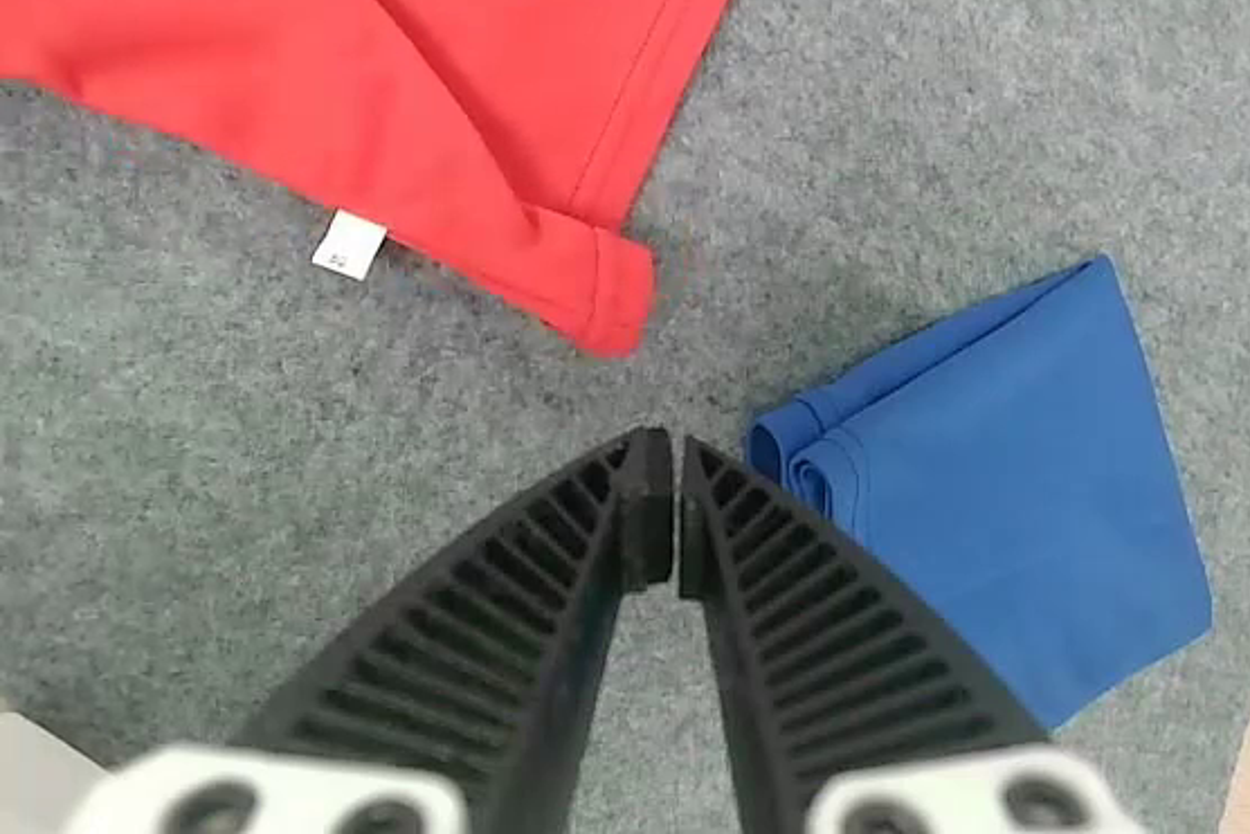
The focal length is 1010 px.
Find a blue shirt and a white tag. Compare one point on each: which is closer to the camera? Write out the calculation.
Blue shirt: pixel (1012, 500), depth ≈ 36.8 cm
White tag: pixel (349, 241), depth ≈ 28.5 cm
Depths: 28.5 < 36.8
Closer to the camera: white tag
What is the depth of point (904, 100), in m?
0.37
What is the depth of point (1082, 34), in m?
0.41
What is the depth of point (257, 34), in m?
0.27
